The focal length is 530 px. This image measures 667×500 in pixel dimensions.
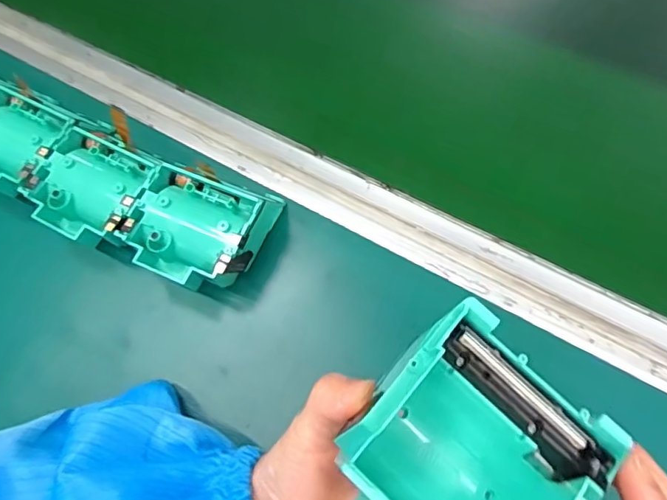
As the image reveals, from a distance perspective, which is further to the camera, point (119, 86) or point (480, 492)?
point (119, 86)

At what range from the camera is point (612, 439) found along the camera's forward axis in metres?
0.185

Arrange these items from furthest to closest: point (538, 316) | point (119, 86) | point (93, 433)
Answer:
point (119, 86), point (538, 316), point (93, 433)

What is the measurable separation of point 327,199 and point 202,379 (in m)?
0.138

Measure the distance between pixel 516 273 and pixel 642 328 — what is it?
77 mm

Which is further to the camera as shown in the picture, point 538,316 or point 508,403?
point 538,316

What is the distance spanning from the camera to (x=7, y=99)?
38.7 centimetres

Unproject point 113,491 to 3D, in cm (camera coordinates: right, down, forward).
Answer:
(-8.9, 9.6, 24.0)

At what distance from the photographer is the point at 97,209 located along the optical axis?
0.347 metres

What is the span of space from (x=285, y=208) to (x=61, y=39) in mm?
258

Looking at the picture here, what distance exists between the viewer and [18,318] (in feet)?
3.563

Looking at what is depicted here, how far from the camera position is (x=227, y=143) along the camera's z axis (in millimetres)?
388

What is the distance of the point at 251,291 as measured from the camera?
0.361 meters

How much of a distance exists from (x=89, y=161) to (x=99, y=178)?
15 millimetres

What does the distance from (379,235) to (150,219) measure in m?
0.144

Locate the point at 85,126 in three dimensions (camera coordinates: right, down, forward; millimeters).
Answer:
(-171, -88, 373)

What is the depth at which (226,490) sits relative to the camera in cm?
25.6

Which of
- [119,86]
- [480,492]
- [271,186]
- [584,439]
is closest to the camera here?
[584,439]

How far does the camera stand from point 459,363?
7.71 inches

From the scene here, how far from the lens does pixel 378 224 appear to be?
0.359 m

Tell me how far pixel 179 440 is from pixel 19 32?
379 millimetres

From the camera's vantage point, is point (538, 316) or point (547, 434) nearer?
point (547, 434)

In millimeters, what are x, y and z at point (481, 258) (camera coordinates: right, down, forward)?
(94, 4, 336)
